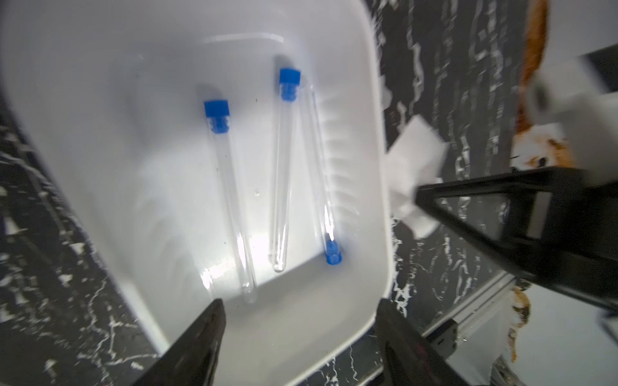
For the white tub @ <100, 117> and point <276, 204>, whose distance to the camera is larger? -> The farther one is point <276, 204>.
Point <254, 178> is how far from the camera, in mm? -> Approximately 175 millimeters.
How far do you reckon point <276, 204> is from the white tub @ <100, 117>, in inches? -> 5.0 inches or so.
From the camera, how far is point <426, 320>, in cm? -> Looks like 34.6 centimeters.
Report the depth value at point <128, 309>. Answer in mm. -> Estimated at 162 millimeters.
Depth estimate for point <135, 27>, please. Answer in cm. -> It's roughly 12.7 centimeters from the lens.
